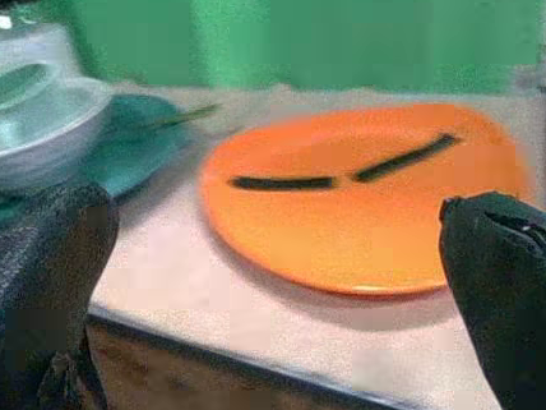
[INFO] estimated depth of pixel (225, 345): 0.269 m
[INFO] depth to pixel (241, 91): 0.553 m
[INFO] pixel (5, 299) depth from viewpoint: 0.061 m
